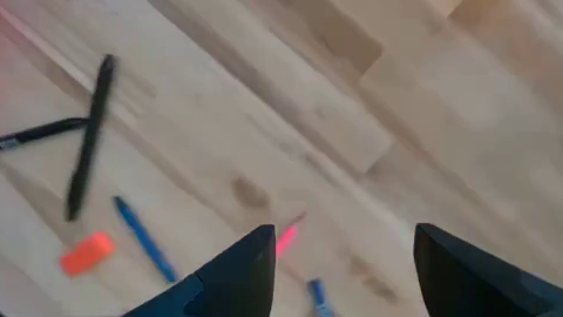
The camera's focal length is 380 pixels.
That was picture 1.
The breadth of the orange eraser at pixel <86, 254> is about 2.5cm.
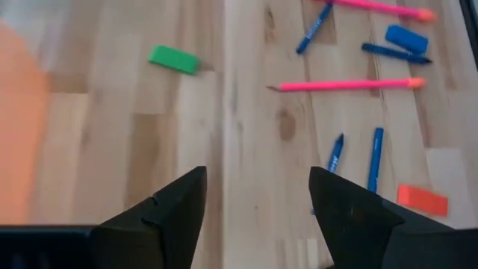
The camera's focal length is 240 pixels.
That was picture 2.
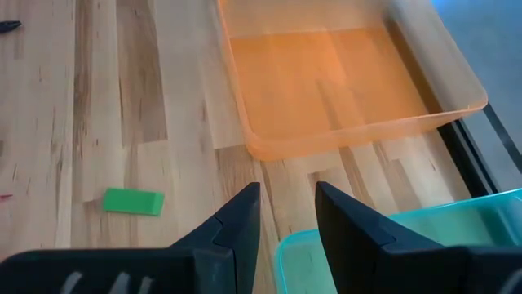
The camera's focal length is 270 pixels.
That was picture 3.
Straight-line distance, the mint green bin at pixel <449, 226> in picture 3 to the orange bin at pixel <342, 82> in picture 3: 20.4cm.
